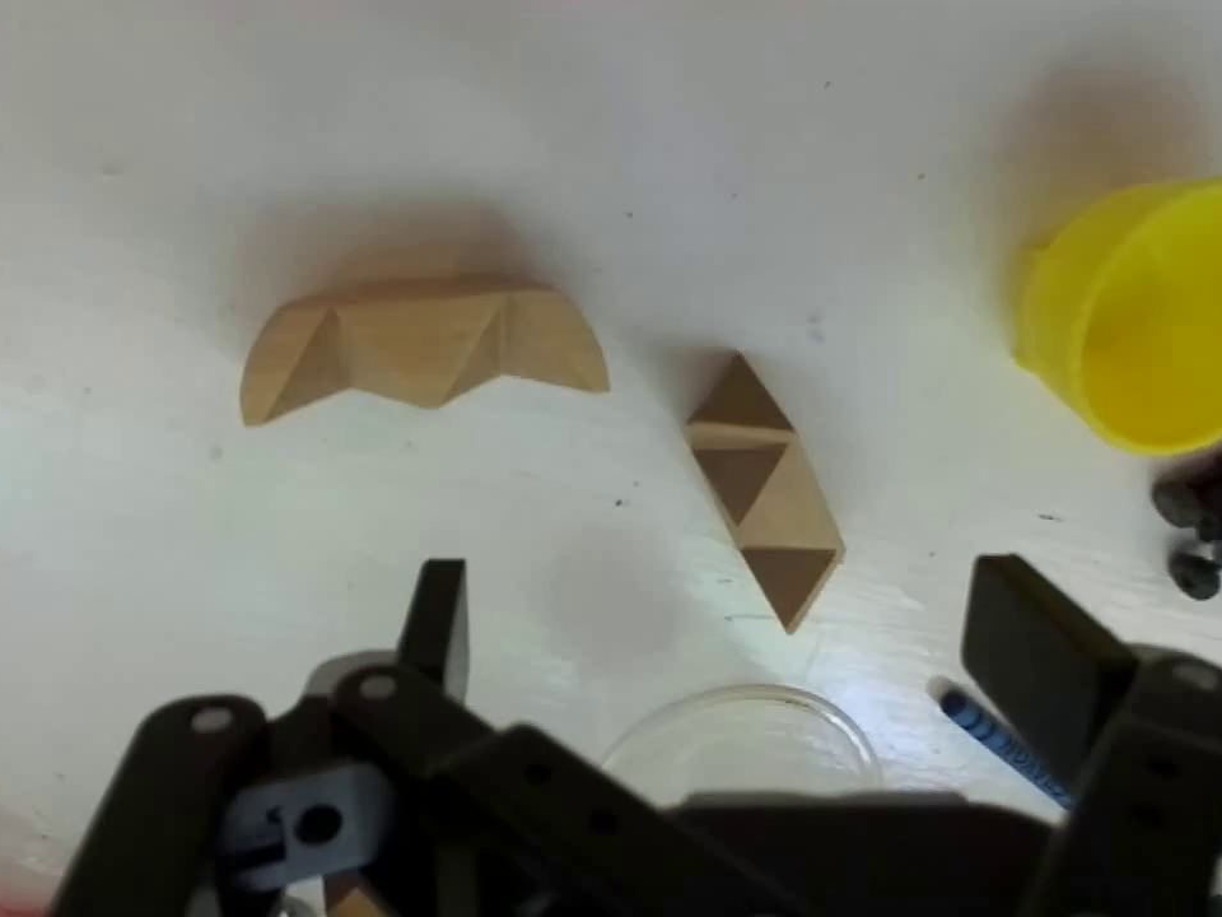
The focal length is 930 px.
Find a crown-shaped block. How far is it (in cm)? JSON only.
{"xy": [421, 341], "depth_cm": 18.0}
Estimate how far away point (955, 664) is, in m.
0.258
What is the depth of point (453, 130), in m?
0.187
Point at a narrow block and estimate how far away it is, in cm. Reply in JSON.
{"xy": [768, 489], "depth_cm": 20.1}
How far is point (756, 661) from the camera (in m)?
0.248
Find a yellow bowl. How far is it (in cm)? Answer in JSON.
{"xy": [1190, 312], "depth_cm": 21.6}
